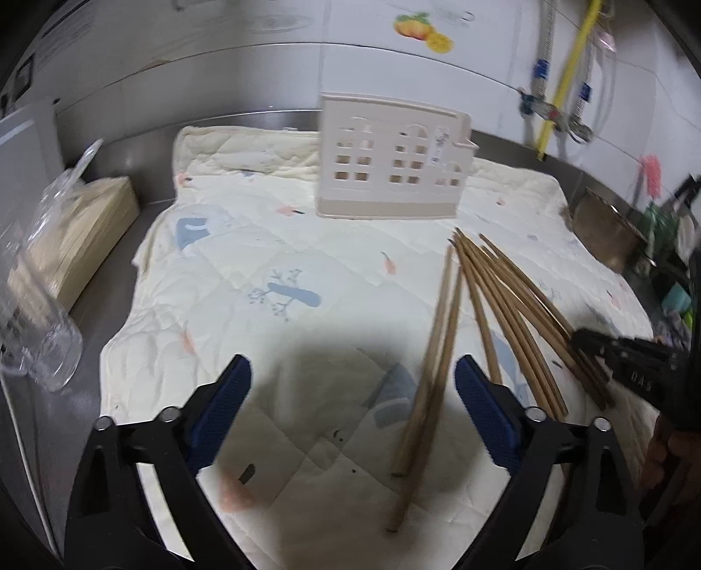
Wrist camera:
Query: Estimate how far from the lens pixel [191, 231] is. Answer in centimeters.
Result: Maybe 25.1 cm.
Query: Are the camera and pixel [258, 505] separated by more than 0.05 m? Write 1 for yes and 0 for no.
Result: 1
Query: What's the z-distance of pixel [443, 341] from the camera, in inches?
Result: Somewhere near 7.7 in.
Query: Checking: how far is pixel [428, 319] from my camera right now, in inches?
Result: Depth: 8.3 in.
